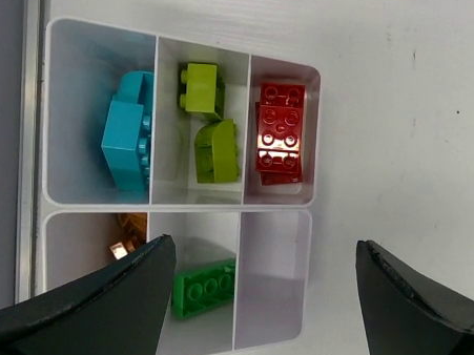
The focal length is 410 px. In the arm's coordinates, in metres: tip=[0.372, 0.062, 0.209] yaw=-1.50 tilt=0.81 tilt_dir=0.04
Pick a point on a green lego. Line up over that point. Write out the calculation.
Green lego: pixel (205, 287)
Spot straight below the gripper: (265, 212)
Error right in the picture ≈ -0.045 m
Error up in the picture ≈ -0.063 m
Picture right, in the arm's axes = (cos(yaw), sin(yaw)) = (cos(-1.50), sin(-1.50)) = (0.071, -0.997)
Picture up, in the arm's axes = (-sin(yaw), cos(yaw)) = (0.997, 0.071)
Move = error right × picture right + error up × picture up = -0.045 × (0.071, -0.997) + (-0.063) × (0.997, 0.071) = (-0.066, 0.040) m
New position = tip + move = (0.372, 0.062) + (-0.066, 0.040) = (0.306, 0.102) m
Length of the move = √((-0.066)² + 0.040²) = 0.077 m
Lined up before the move (within 0.02 m)? 0.077 ≥ 0.02, so no
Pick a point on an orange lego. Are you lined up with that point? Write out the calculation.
Orange lego: pixel (126, 242)
Spot straight below the gripper: (265, 212)
Error right in the picture ≈ -0.099 m
Error up in the picture ≈ -0.026 m
Picture right, in the arm's axes = (cos(yaw), sin(yaw)) = (cos(-1.50), sin(-1.50)) = (0.071, -0.997)
Picture up, in the arm's axes = (-sin(yaw), cos(yaw)) = (0.997, 0.071)
Move = error right × picture right + error up × picture up = -0.099 × (0.071, -0.997) + (-0.026) × (0.997, 0.071) = (-0.033, 0.097) m
New position = tip + move = (0.372, 0.062) + (-0.033, 0.097) = (0.339, 0.159) m
Length of the move = √((-0.033)² + 0.097²) = 0.102 m
Lined up (within 0.02 m)? 0.102 ≥ 0.02, so no
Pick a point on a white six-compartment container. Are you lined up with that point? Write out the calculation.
White six-compartment container: pixel (280, 334)
Spot straight below the gripper: (265, 212)
Error right in the picture ≈ 0.012 m
Error up in the picture ≈ -0.089 m
Picture right, in the arm's axes = (cos(yaw), sin(yaw)) = (cos(-1.50), sin(-1.50)) = (0.071, -0.997)
Picture up, in the arm's axes = (-sin(yaw), cos(yaw)) = (0.997, 0.071)
Move = error right × picture right + error up × picture up = 0.012 × (0.071, -0.997) + (-0.089) × (0.997, 0.071) = (-0.088, -0.018) m
New position = tip + move = (0.372, 0.062) + (-0.088, -0.018) = (0.284, 0.044) m
Length of the move = √((-0.088)² + (-0.018)²) = 0.090 m
Lined up (within 0.02 m)? 0.090 ≥ 0.02, so no
